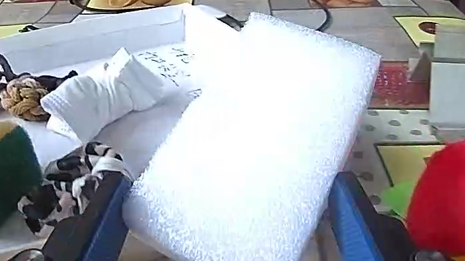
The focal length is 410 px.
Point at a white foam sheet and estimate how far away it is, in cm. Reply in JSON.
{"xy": [232, 193], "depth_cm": 11.0}
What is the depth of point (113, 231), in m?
0.099
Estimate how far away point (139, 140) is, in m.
0.276
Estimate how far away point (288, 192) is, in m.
0.109
